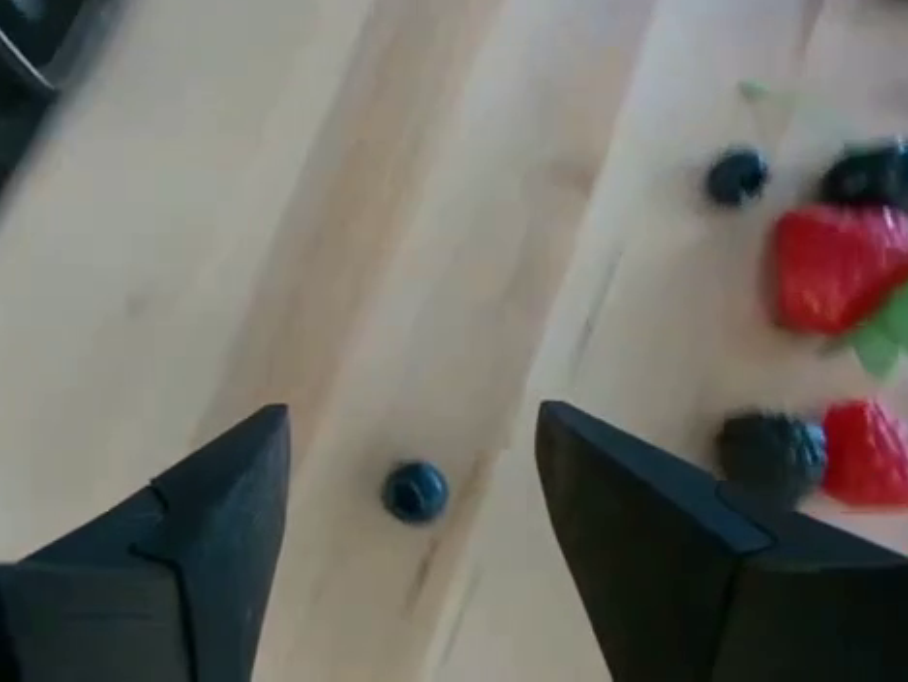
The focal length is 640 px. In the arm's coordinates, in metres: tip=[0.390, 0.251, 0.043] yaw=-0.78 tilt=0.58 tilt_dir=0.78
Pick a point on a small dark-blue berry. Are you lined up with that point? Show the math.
Small dark-blue berry: pixel (417, 489)
Going straight down, the gripper lands at: (409, 448)
Gap right in the picture ≈ 0.001 m
Gap up in the picture ≈ -0.010 m
Picture right, in the arm's axes = (cos(yaw), sin(yaw)) = (cos(-0.78), sin(-0.78)) = (0.711, -0.703)
Picture up, in the arm's axes = (-sin(yaw), cos(yaw)) = (0.703, 0.711)
Move = gap right * picture right + gap up * picture up = 0.001 * (0.711, -0.703) + (-0.010) * (0.703, 0.711) = (-0.006, -0.008) m
New position = tip + move = (0.390, 0.251) + (-0.006, -0.008) = (0.384, 0.243) m
Distance to move = sqrt((-0.006)^2 + (-0.008)^2) = 0.010 m
Lined up (within 0.02 m)? 0.010 < 0.02, so yes
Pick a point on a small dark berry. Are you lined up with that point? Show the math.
Small dark berry: pixel (740, 175)
Going straight down, the gripper lands at: (409, 448)
Gap right in the picture ≈ 0.087 m
Gap up in the picture ≈ 0.071 m
Picture right, in the arm's axes = (cos(yaw), sin(yaw)) = (cos(-0.78), sin(-0.78)) = (0.711, -0.703)
Picture up, in the arm's axes = (-sin(yaw), cos(yaw)) = (0.703, 0.711)
Move = gap right * picture right + gap up * picture up = 0.087 * (0.711, -0.703) + 0.071 * (0.703, 0.711) = (0.112, -0.011) m
New position = tip + move = (0.390, 0.251) + (0.112, -0.011) = (0.502, 0.240) m
Distance to move = sqrt(0.112^2 + (-0.011)^2) = 0.113 m
Lined up (within 0.02 m)? 0.113 >= 0.02, so no
